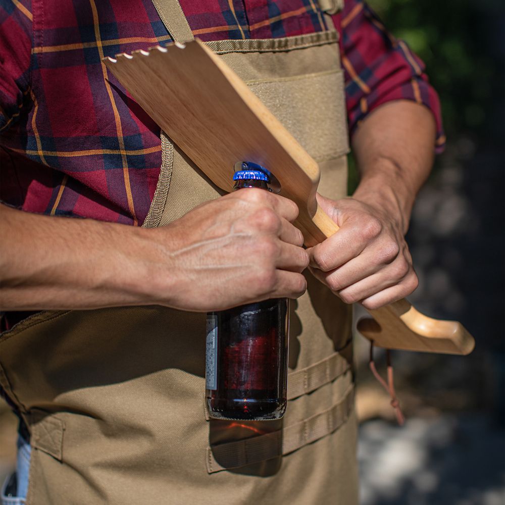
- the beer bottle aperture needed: 6.5 centimeters.
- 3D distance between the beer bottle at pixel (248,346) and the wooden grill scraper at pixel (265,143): 16.8 centimeters.
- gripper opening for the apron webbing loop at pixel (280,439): 2.3 centimeters.
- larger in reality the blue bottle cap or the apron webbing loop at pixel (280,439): The apron webbing loop.
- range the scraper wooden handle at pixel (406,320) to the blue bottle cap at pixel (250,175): 23.5 centimeters.
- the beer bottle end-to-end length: 21.1 centimeters.
